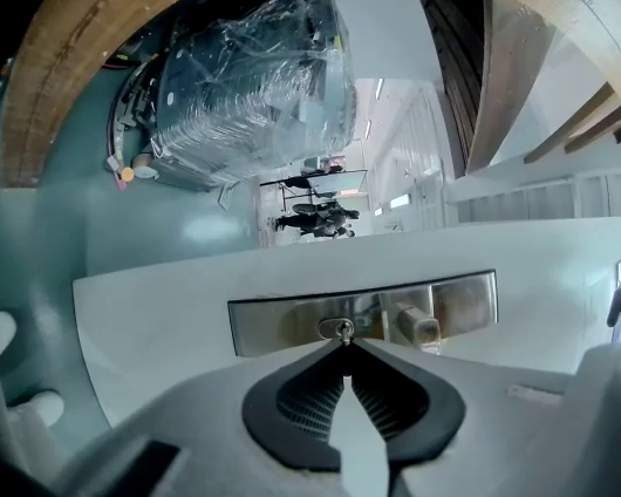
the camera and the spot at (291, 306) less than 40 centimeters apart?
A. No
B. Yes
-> B
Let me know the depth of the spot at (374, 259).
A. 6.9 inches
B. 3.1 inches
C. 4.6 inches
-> A
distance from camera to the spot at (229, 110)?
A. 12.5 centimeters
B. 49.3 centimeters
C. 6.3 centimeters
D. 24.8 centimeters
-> B
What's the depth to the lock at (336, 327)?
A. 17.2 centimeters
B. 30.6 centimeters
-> A
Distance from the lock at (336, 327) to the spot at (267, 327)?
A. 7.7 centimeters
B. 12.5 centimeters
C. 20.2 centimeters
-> A
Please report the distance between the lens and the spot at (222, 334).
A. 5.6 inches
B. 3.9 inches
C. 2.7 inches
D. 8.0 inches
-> D
